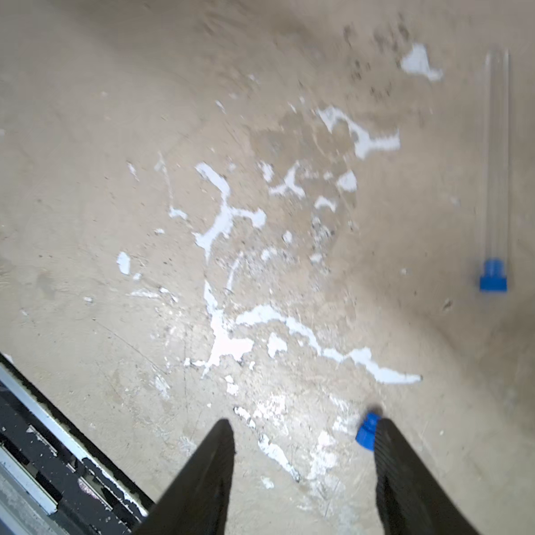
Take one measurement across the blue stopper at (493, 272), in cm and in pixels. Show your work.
Actual span: about 2.1 cm
Endpoints: (493, 258), (493, 291)
Span in the image = 291 - 258 = 33 px
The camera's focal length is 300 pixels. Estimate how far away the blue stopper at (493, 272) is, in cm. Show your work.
Distance = focal length * actual span / span in the image = 300 * 2.1 / 33 = 19.1 cm
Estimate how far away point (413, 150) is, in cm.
22.2
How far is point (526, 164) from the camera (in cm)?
21.2
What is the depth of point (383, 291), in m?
0.221
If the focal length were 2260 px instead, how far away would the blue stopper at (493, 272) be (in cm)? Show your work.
Distance = focal length * actual span / span in the image = 2260 * 2.1 / 33 = 143.8 cm
